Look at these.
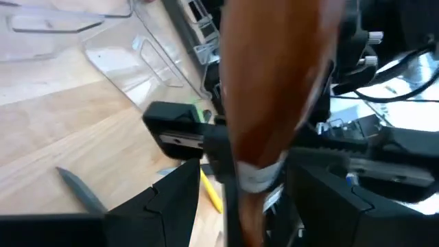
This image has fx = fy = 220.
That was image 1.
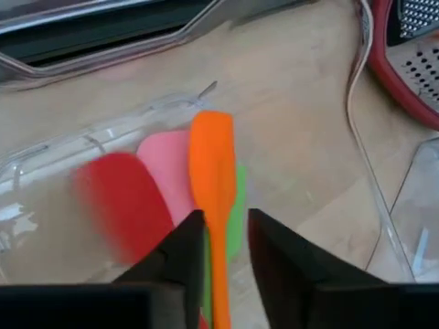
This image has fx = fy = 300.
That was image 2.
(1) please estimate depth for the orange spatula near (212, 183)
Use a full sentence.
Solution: The image puts the orange spatula near (212, 183) at a depth of 14.9 cm.
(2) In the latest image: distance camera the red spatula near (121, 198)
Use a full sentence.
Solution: The image puts the red spatula near (121, 198) at a depth of 16.4 cm.
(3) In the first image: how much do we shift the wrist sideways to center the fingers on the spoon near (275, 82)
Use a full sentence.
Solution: The left-right offset of the spoon near (275, 82) with respect to the end effector is 0.5 cm right.
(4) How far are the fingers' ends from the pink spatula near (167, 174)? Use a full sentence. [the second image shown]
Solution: The distance from the fingertips to the pink spatula near (167, 174) is 6.5 cm.
